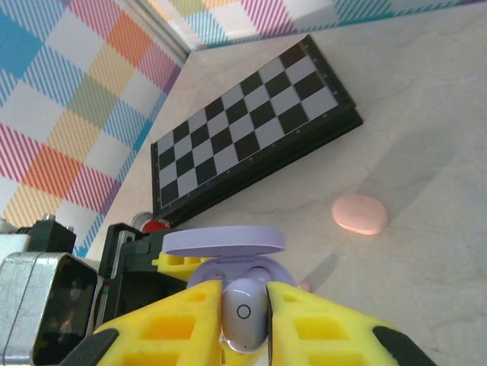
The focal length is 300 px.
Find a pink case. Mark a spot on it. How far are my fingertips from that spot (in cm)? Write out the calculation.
Where the fingertips would meet: at (244, 297), depth ≈ 9.3 cm
Pink case: at (359, 213), depth ≈ 33.5 cm
Forward = object depth − fingertip depth = 33.5 − 9.3 = 24.2 cm
Right of the fingertips ≈ 13.3 cm
Down from the fingertips ≈ -0.2 cm
Total distance = √(forward² + right² + down²) = √(24.2² + 13.3² + (-0.2)²) = 27.6 cm
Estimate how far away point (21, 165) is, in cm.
58.0
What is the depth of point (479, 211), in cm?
29.6
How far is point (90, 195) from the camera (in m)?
0.690
